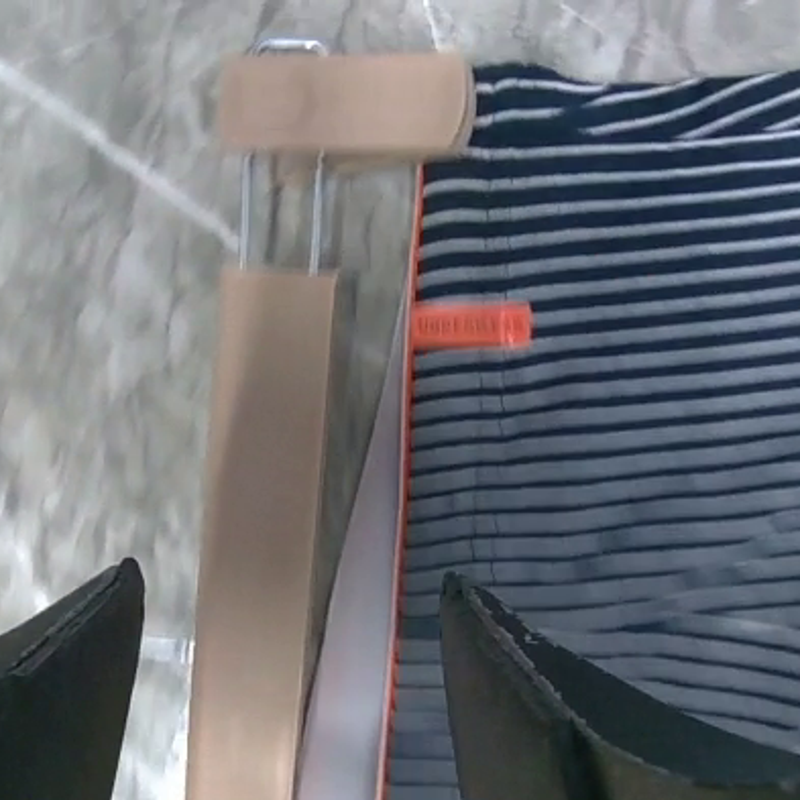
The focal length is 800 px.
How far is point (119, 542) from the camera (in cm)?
21.5
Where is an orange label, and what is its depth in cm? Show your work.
Position in the image: (440, 324)
Endpoints: (412, 326), (530, 326)
Size in pixels = 530 - 412 = 118 px
Real size: about 2.9 cm
Distance from the camera = focal length * real size / size in pixels = 800 * 2.9 / 118 = 19.7 cm
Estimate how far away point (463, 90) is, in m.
0.166
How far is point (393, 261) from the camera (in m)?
0.205
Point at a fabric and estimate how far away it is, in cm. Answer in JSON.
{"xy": [713, 483], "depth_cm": 19.8}
